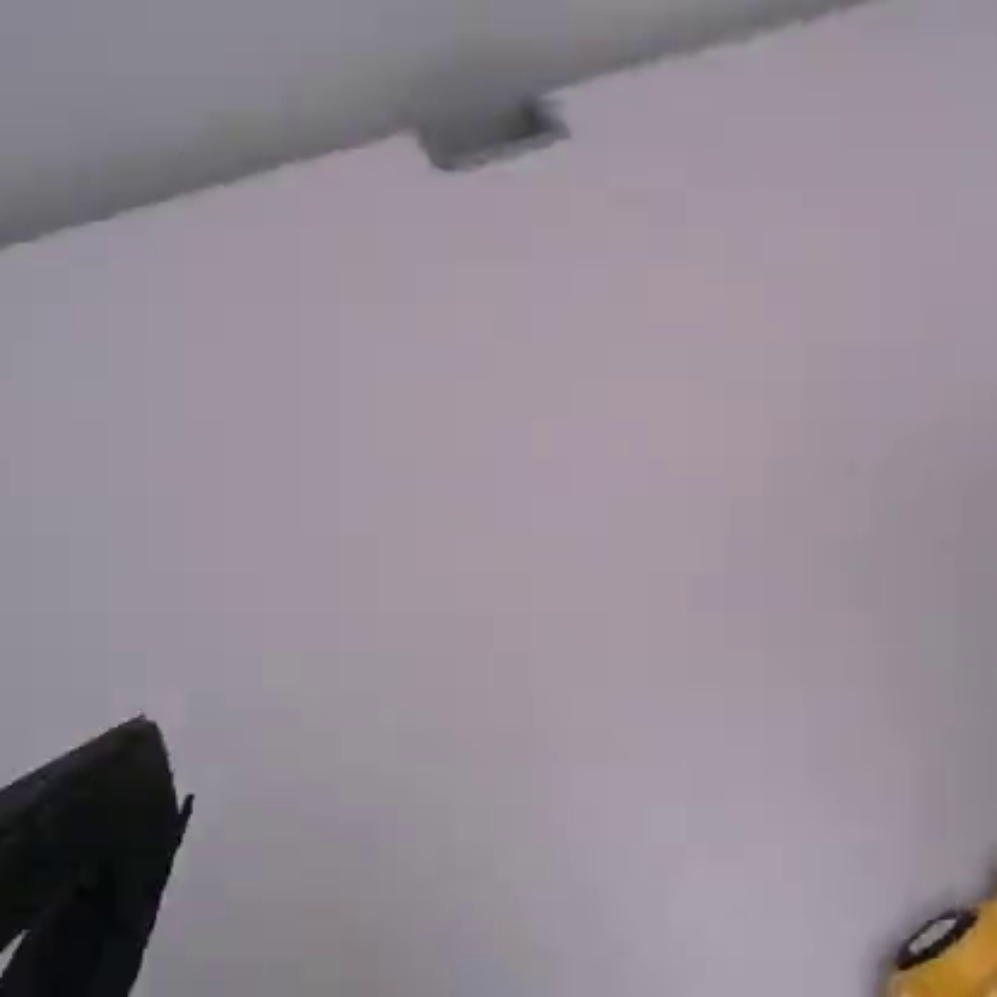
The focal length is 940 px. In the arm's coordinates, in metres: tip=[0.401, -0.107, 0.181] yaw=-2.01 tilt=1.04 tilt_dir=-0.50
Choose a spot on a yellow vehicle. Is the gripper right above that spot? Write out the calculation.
Yellow vehicle: at (995, 947)
Where the gripper would land: (553, 947)
Gap right in the picture ~ 0.123 m
Gap up in the picture ~ -0.002 m
Picture right, in the arm's axes = (cos(yaw), sin(yaw)) = (cos(-2.01), sin(-2.01)) = (-0.425, -0.905)
Picture up, in the arm's axes = (-sin(yaw), cos(yaw)) = (0.905, -0.425)
Move = gap right * picture right + gap up * picture up = 0.123 * (-0.425, -0.905) + (-0.002) * (0.905, -0.425) = (-0.054, -0.110) m
New position = tip + move = (0.401, -0.107) + (-0.054, -0.110) = (0.347, -0.217) m
Length of the move = sqrt((-0.054)**2 + (-0.110)**2) = 0.123 m
Lined up (within 0.02 m)? 0.123 >= 0.02, so no
